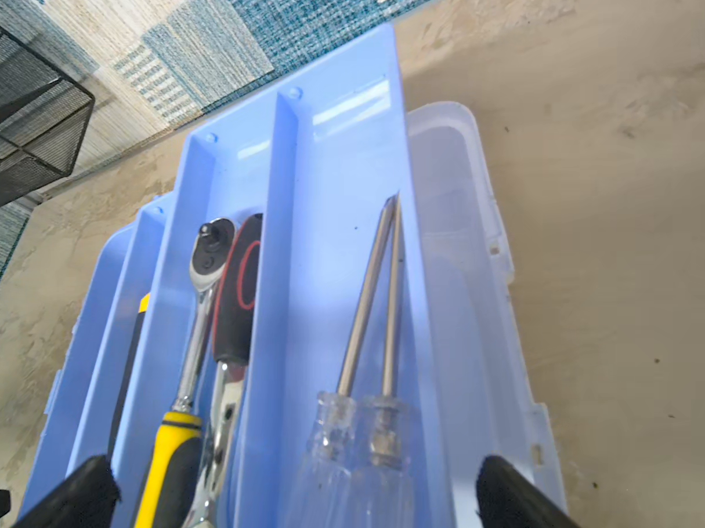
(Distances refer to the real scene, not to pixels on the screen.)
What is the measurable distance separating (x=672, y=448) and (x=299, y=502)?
15.9 cm

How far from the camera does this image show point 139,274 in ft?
0.84

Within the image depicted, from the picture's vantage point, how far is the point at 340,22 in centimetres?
43.1

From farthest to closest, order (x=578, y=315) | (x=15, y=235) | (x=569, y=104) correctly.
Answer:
1. (x=15, y=235)
2. (x=569, y=104)
3. (x=578, y=315)

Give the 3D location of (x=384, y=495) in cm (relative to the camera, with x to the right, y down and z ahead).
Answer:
(0.8, 5.9, 11.0)

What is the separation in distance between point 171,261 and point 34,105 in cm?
53.5

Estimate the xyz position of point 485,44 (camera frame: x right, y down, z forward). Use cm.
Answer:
(10.0, -15.9, 32.2)

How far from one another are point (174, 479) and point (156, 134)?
57.2cm

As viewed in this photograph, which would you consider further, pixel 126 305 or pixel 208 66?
pixel 208 66

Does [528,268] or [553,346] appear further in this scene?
[528,268]

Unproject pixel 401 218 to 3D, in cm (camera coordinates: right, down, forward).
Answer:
(1.6, -1.5, 14.4)

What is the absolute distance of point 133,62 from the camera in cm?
47.7

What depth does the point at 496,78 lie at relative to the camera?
30.3 centimetres

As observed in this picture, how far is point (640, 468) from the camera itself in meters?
0.18

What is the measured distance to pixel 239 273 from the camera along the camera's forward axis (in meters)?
0.15

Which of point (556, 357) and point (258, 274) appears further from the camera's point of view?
point (556, 357)

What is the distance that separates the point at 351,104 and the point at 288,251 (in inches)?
3.03

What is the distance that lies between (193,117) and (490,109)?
430mm

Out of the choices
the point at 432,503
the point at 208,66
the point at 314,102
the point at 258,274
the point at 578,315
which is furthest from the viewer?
the point at 208,66

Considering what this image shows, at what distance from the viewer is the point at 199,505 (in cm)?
12.4

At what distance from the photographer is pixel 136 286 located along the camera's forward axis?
25.0 cm

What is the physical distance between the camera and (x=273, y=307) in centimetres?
14.8

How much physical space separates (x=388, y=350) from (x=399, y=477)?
0.108 ft
